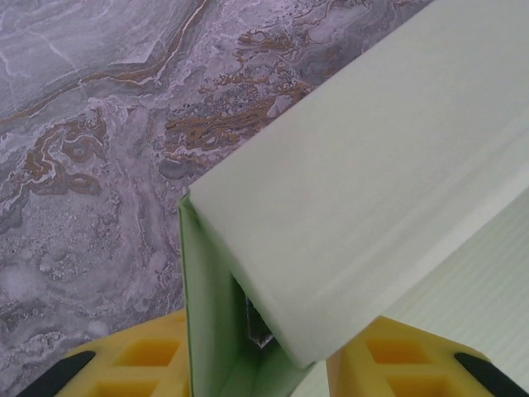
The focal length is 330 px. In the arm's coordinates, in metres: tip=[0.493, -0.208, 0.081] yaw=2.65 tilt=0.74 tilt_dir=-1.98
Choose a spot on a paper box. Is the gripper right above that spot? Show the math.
Paper box: pixel (347, 190)
Going straight down, the gripper lands at: (273, 321)
Error right in the picture ≈ 0.017 m
Error up in the picture ≈ 0.025 m
Picture right, in the arm's axes = (cos(yaw), sin(yaw)) = (cos(2.65), sin(2.65)) = (-0.882, 0.472)
Picture up, in the arm's axes = (-sin(yaw), cos(yaw)) = (-0.472, -0.882)
Move = error right × picture right + error up × picture up = 0.017 × (-0.882, 0.472) + 0.025 × (-0.472, -0.882) = (-0.027, -0.014) m
New position = tip + move = (0.493, -0.208) + (-0.027, -0.014) = (0.466, -0.222) m
Length of the move = √((-0.027)² + (-0.014)²) = 0.030 m
Lined up (within 0.02 m)? 0.030 ≥ 0.02, so no
